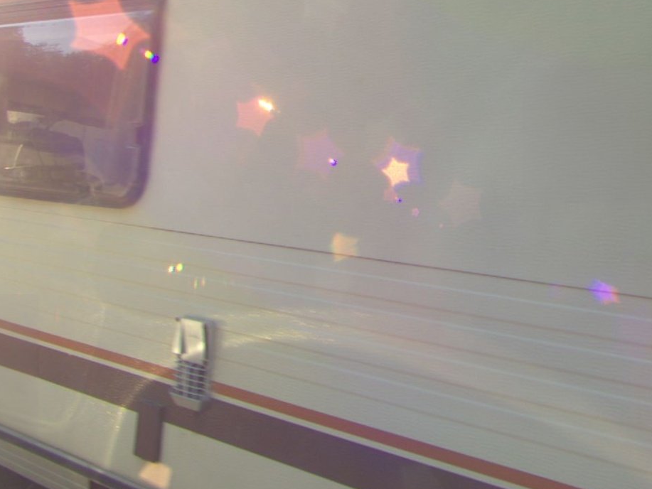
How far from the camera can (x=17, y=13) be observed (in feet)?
8.70

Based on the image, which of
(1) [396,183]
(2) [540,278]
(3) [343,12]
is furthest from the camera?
(3) [343,12]

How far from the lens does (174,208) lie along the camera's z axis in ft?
7.06

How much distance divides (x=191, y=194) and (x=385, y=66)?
79 cm

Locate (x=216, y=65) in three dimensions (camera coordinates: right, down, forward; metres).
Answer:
(-0.30, -0.48, 2.08)

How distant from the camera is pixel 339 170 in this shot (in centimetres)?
170

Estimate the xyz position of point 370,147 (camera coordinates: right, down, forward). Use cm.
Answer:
(11, -23, 174)

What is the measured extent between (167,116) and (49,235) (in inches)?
25.4

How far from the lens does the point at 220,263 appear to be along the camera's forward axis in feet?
6.66

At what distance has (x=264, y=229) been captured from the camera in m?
1.94

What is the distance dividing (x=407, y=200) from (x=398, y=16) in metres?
0.39

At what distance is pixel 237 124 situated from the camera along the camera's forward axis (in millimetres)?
2032

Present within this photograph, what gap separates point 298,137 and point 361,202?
1.16 ft

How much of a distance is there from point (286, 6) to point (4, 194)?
1.44 m

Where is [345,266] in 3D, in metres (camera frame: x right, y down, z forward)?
(0.05, 0.05, 1.65)

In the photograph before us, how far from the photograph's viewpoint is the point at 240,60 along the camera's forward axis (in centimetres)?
201

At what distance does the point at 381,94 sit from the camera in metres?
1.58

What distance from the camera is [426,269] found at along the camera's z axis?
1.59 meters

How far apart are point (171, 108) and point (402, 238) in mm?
947

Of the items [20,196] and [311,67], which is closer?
[311,67]

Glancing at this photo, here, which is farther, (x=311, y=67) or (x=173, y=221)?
(x=173, y=221)

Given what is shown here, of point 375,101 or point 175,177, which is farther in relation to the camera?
point 175,177

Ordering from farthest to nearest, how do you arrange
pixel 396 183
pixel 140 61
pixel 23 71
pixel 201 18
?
pixel 23 71 > pixel 140 61 > pixel 201 18 > pixel 396 183
